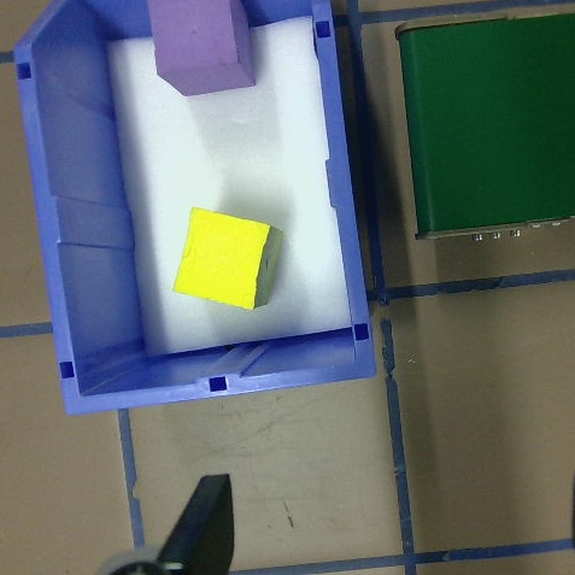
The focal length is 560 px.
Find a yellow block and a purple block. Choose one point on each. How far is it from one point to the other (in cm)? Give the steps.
Yellow block: pixel (226, 257), depth ≈ 40.0 cm
Purple block: pixel (198, 46), depth ≈ 39.7 cm
Offset in the image plane ≈ 15.1 cm
Depth offset = 40.0 − 39.7 = 0.3 cm
Distance = √(offset in the image plane² + depth offset²) = √(15.1² + 0.3²) = 15.1 cm
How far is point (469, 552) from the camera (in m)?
0.497
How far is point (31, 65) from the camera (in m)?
0.350
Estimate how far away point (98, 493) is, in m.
0.504
